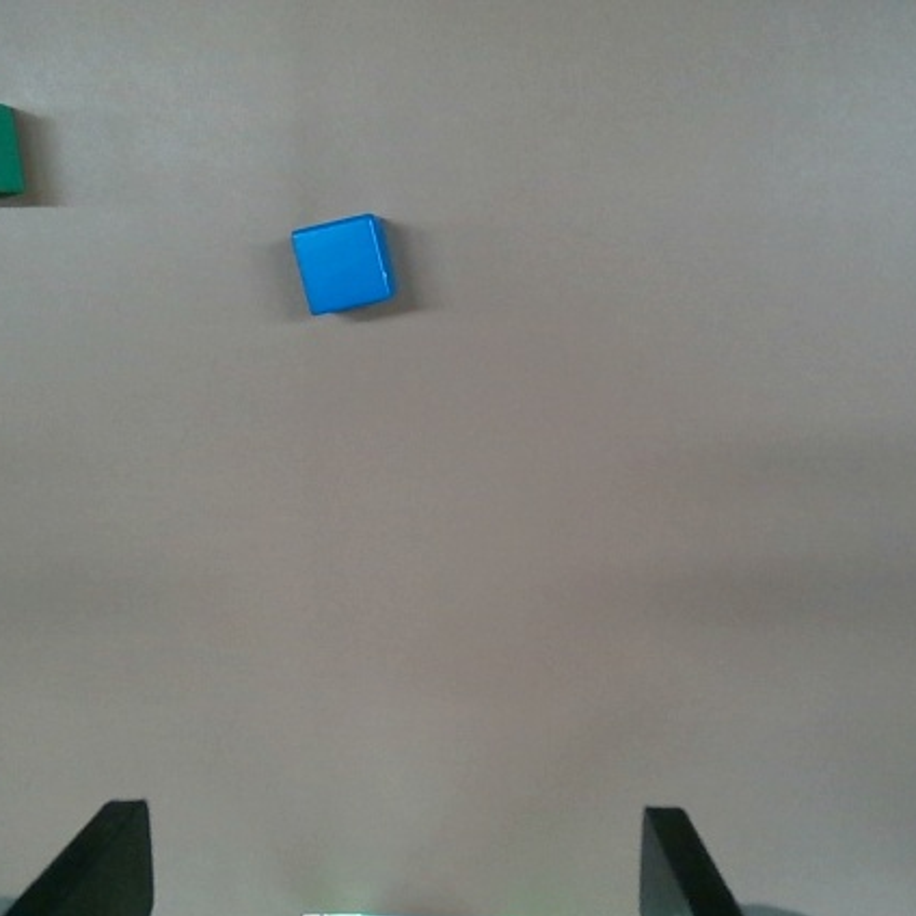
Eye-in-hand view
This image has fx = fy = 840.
After a 73 cm push forward along its pointing axis, is the end effector still shy of the blue block at x=342, y=258? Write 1 for yes and 0 for no.
=> 0
What lateral offset separates the blue block at x=342, y=258 from the gripper's fingertips (cm)?
=> Around 5.6 cm to the left.
From the hand camera, give the blue block at x=342, y=258's vertical offset from the gripper centerline. I need it in cm.
=> Looks like 17.5 cm up.
